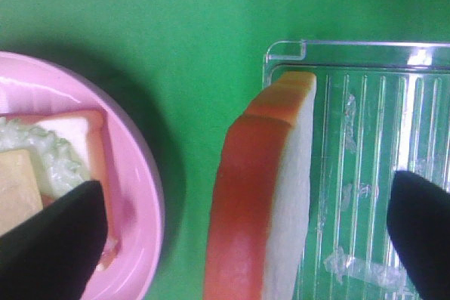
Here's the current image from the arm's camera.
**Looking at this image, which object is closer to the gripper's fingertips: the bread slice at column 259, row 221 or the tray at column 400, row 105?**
the bread slice

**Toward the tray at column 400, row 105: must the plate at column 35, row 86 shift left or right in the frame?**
right

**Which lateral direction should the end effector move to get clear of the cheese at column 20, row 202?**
right

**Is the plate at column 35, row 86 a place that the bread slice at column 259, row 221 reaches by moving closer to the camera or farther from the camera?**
farther

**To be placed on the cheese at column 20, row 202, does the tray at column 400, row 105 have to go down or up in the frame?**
down

